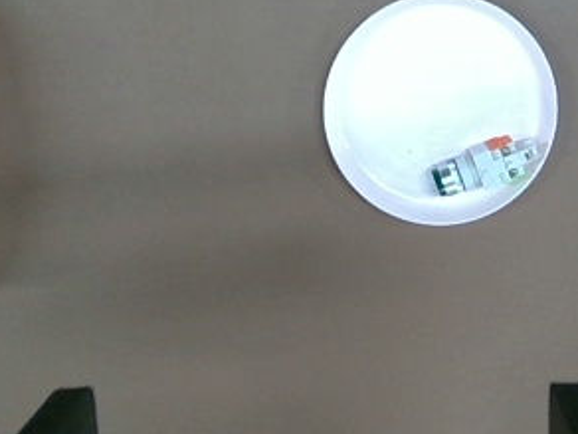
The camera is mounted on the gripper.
Operator: Let me know the depth of the spot at pixel <375, 389>. Say it as you would aloud.
Robot: Sixty-seven centimetres
Operator: Report the depth value at the spot at pixel <371, 187>. Say it as you would aloud.
Robot: Sixty-two centimetres
Operator: How far back from the lens is the spot at pixel <127, 147>? Say it as you would aloud.
Robot: Sixty-five centimetres
Operator: How far from the camera would you say the spot at pixel <268, 50> is? Say it as you would aloud.
Robot: Sixty-two centimetres
